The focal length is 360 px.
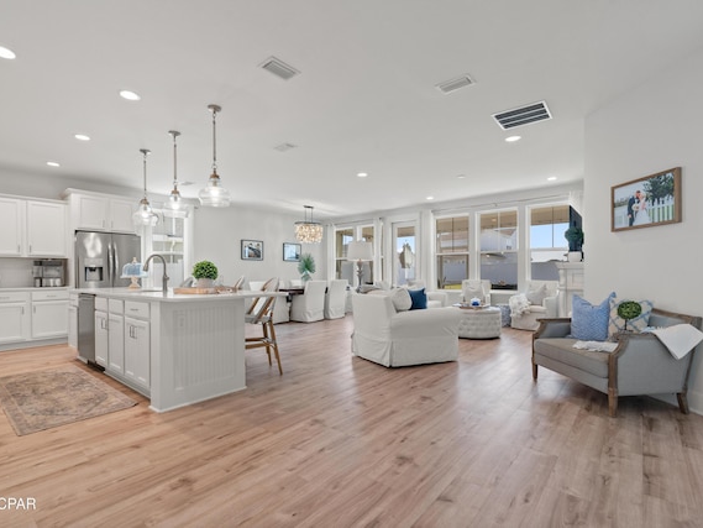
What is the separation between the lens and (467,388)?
353 cm

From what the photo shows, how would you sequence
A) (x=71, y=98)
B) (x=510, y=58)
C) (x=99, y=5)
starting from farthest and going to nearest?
1. (x=71, y=98)
2. (x=510, y=58)
3. (x=99, y=5)

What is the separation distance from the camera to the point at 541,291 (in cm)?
704

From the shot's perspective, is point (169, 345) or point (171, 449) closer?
point (171, 449)

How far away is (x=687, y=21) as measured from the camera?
8.19 feet

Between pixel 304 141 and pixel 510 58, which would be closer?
pixel 510 58

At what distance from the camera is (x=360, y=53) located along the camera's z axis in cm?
271

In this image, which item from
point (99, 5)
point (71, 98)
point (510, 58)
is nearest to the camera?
point (99, 5)

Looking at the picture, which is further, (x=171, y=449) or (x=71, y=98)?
(x=71, y=98)

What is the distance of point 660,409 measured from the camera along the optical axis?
3007 millimetres

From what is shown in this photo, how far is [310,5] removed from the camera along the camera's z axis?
2210 mm

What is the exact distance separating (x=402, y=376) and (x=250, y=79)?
3.23 meters

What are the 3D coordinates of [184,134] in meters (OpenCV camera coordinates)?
(-1.96, -1.52, 4.21)

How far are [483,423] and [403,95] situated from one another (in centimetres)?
285

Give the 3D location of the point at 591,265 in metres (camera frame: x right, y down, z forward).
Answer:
(2.60, 0.01, 4.03)

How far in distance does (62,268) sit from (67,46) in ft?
15.3

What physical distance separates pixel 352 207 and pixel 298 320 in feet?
10.4

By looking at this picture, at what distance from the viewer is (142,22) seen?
7.64ft

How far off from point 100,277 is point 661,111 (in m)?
7.41

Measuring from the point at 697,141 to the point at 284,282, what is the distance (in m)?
8.01

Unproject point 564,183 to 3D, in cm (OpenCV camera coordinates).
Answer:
(396, -150, 692)

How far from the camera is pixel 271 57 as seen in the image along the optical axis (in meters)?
2.73

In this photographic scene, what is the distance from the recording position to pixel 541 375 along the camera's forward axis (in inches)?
156
